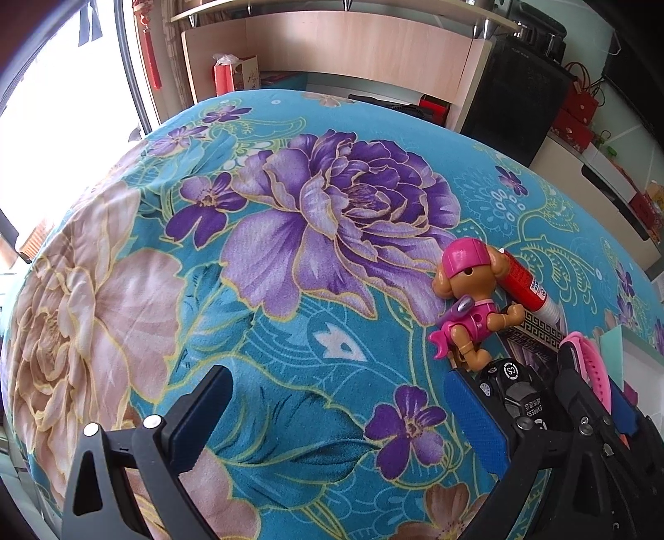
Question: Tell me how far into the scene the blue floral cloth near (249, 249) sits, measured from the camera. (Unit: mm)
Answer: In camera coordinates, the blue floral cloth near (249, 249) has a depth of 157 millimetres.

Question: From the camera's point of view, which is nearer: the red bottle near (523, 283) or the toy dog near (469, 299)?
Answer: Comparing how far the red bottle near (523, 283) and the toy dog near (469, 299) are from the camera, the nearer is the toy dog.

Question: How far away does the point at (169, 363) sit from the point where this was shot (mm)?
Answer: The point at (169, 363) is at a depth of 118 millimetres.

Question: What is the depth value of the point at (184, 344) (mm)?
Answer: Seen from the camera, the point at (184, 344) lies at a depth of 124 millimetres.

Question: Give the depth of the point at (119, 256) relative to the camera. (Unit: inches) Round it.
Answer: Looking through the camera, the point at (119, 256) is about 6 inches away.

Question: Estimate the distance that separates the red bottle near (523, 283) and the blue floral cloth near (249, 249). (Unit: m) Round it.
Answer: Straight-line distance, the red bottle near (523, 283) to the blue floral cloth near (249, 249): 0.19 metres.

